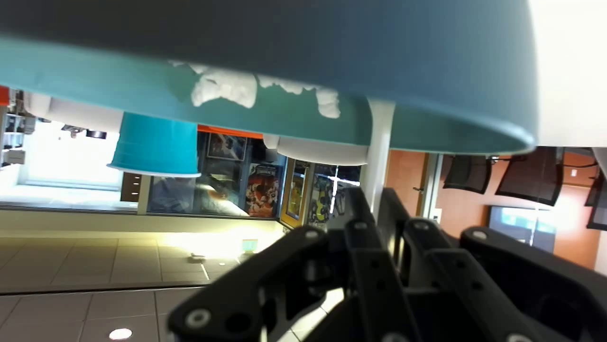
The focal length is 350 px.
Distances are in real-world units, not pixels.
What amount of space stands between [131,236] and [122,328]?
8.316 ft

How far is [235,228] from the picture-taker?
6257 millimetres

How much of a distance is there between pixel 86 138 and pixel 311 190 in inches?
151.52

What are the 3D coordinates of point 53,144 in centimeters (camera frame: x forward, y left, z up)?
(563.4, 408.1, 44.1)

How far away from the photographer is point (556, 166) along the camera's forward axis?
2.599 m

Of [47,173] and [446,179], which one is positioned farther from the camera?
[47,173]

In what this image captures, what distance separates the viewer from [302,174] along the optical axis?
230.83 inches

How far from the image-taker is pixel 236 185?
639.8 centimetres

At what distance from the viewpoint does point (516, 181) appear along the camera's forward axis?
2857 millimetres

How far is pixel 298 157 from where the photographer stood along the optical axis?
4.938 feet

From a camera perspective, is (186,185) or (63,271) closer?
(63,271)

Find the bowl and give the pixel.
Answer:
[303, 114]

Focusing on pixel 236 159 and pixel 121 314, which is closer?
pixel 121 314

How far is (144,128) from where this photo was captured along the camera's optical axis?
0.342 meters

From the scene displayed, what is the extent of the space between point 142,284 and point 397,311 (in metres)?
4.867

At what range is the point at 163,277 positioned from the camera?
179.99 inches

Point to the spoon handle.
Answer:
[378, 147]

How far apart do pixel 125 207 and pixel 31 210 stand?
4.023ft

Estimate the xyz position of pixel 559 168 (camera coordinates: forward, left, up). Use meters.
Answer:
(2.578, -1.875, 0.019)
